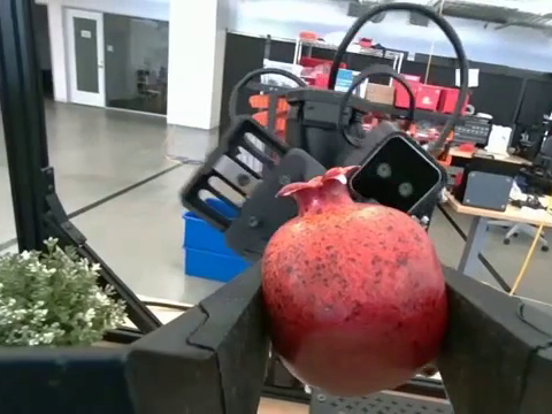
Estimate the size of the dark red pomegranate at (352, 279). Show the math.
Real span ≈ 5.4 cm
Endpoints: (332, 169), (373, 391)
Span in pixels = √((373 − 332)² + (391 − 169)²) = 226 px
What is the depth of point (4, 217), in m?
2.788
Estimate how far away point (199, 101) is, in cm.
511.1
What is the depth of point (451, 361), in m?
0.083
